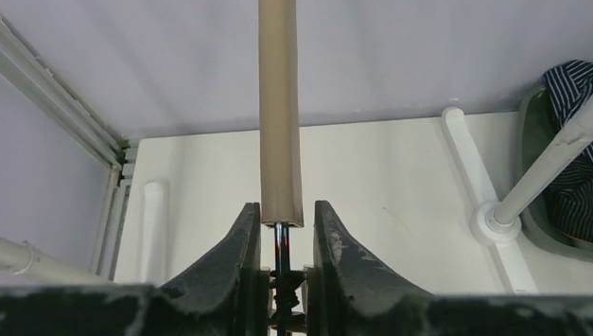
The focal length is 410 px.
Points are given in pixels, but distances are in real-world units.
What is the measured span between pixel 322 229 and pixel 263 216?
22 mm

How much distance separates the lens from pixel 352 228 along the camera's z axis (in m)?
0.579

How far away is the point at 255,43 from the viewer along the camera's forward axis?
1.663 ft

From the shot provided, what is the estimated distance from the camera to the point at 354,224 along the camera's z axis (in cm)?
58.1

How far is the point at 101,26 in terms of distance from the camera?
1.554 feet

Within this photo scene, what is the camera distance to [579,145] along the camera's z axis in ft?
1.104

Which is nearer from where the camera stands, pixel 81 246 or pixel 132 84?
pixel 132 84

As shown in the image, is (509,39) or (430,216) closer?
(509,39)

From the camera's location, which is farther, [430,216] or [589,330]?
[430,216]

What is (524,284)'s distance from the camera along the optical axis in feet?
1.656

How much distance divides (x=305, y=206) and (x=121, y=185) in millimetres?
316

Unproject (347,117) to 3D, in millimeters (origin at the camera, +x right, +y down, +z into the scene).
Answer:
(82, -81, 660)

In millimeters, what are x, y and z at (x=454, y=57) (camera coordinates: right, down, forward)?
(210, -148, 540)

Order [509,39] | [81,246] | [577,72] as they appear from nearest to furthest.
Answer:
1. [509,39]
2. [577,72]
3. [81,246]

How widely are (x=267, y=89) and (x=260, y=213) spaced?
0.040 metres

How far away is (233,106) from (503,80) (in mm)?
400

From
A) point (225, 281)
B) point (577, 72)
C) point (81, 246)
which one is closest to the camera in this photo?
point (225, 281)

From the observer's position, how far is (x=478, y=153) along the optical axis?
58.6 cm

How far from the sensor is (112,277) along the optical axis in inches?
23.91

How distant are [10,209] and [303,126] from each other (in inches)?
16.30

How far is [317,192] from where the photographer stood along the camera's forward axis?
609mm

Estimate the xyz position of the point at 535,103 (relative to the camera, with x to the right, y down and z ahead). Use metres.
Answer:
(0.342, -0.092, 0.579)

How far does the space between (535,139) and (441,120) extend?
0.135 metres
